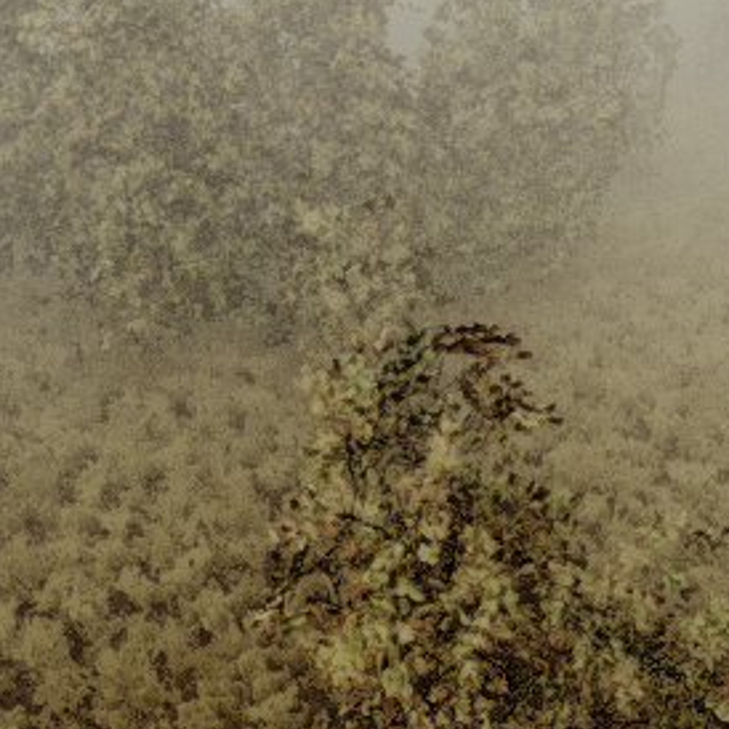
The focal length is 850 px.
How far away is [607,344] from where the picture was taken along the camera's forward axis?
1253 centimetres

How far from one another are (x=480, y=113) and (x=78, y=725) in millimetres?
9551

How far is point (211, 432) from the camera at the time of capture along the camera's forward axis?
40.4 ft

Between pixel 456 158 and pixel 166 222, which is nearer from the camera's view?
pixel 166 222

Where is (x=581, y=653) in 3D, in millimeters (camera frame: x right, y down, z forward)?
(1406, 1847, 5330)

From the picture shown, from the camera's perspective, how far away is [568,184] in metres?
13.3

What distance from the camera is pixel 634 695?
4998mm

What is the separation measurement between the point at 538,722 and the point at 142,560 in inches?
237

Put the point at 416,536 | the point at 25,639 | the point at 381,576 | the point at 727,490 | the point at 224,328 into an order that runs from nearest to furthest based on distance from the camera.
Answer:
the point at 381,576 → the point at 416,536 → the point at 25,639 → the point at 727,490 → the point at 224,328

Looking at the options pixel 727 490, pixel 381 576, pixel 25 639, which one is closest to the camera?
pixel 381 576

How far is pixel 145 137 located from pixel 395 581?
8.86 metres

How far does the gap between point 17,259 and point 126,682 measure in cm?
1142

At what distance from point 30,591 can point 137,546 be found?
119cm

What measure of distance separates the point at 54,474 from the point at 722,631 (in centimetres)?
853

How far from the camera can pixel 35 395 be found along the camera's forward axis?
13303mm

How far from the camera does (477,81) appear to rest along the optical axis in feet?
45.5

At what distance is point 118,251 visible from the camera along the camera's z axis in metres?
11.4

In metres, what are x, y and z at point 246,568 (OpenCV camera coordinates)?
(-1.31, 2.33, 10.03)

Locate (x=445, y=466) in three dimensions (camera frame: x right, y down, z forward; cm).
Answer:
(45, 55, 455)

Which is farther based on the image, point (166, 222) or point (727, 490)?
point (166, 222)

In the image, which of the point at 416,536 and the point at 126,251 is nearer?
the point at 416,536

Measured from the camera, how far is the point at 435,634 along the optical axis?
4.60 m

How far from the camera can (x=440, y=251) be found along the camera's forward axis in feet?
44.5
